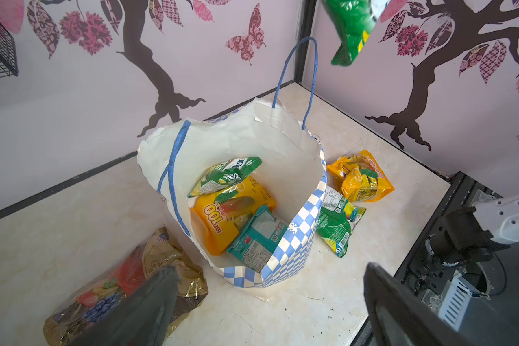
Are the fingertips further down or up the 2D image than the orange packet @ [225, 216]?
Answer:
Down
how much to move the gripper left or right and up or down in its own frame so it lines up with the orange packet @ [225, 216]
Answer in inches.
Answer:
3.9 inches to the left; 8.6 inches down
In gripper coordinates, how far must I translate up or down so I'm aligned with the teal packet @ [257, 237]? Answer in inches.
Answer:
10.0 inches down
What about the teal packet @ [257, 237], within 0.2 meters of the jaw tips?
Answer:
No
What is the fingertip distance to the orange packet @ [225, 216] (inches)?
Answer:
15.0 inches
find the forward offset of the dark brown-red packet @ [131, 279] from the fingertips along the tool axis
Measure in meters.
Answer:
0.167 meters
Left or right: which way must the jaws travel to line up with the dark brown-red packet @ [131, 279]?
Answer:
Left
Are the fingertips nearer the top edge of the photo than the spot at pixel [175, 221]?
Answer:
No
